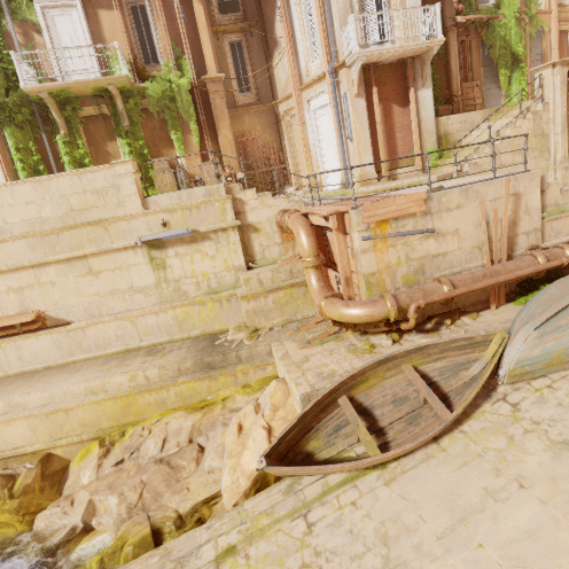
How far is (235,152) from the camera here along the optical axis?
1639 cm

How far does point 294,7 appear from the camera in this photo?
14836 mm

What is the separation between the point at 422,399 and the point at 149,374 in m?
7.10

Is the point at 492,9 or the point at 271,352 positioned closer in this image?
the point at 271,352

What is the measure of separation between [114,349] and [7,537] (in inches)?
195

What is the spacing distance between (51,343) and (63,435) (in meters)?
2.88

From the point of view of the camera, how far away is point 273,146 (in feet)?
59.9

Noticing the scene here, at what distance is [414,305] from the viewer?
8205 mm

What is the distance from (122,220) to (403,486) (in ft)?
32.6

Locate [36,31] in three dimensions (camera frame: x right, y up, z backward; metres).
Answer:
(-9.63, 9.84, -13.97)

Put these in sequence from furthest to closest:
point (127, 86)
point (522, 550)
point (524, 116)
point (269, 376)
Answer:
point (127, 86) > point (524, 116) > point (269, 376) > point (522, 550)

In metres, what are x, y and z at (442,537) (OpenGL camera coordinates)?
(2.32, -3.69, -5.53)

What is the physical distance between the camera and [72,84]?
42.8ft

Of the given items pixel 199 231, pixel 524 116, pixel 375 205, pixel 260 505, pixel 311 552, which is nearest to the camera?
pixel 311 552

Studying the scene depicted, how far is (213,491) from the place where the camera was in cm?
854

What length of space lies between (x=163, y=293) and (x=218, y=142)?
27.0ft

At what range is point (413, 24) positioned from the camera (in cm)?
1314

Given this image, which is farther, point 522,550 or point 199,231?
point 199,231

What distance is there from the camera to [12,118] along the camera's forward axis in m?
14.0

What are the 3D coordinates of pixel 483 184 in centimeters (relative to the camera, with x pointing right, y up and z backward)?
(506, 256, -908)

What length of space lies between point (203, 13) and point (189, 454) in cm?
1656

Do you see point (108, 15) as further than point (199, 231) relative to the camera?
Yes

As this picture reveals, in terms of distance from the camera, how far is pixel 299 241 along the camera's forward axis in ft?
32.5
